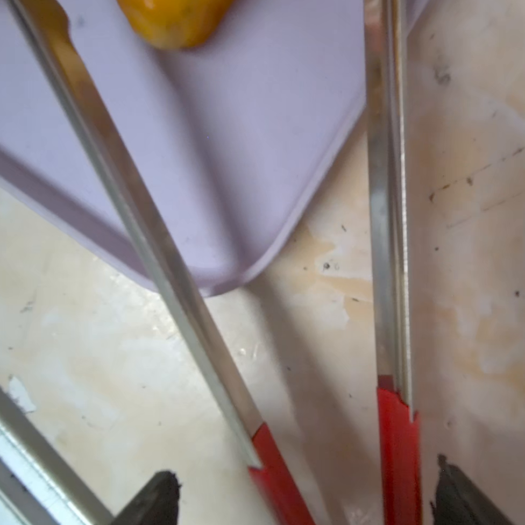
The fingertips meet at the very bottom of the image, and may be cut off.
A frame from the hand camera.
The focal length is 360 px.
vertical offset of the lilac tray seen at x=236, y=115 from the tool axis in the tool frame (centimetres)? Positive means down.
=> -8.3
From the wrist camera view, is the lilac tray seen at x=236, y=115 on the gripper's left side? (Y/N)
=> Y
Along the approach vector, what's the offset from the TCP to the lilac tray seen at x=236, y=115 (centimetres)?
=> 7.1
